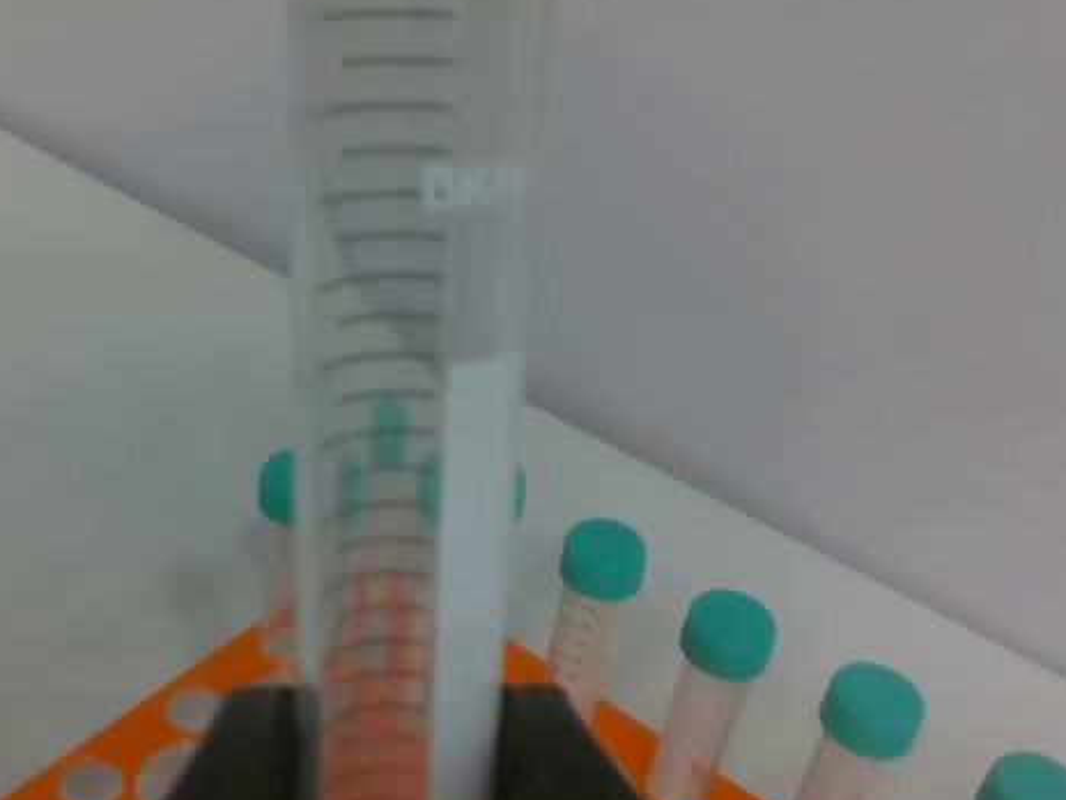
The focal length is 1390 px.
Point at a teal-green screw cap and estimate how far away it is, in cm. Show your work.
Position in the image: (605, 552)
Edges: (561, 552), (643, 566)
Size in pixels = √((643 - 561)² + (566 - 552)²) = 83 px
Real size ≈ 2.1 cm
Distance = focal length · real size / size in pixels = 1390 · 2.1 / 83 = 35.2 cm
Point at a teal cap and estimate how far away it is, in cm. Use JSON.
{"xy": [1028, 791], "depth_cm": 31.6}
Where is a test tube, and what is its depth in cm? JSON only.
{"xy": [727, 637], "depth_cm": 35.6}
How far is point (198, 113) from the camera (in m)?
0.70
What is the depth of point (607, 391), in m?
0.61
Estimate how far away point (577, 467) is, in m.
0.59
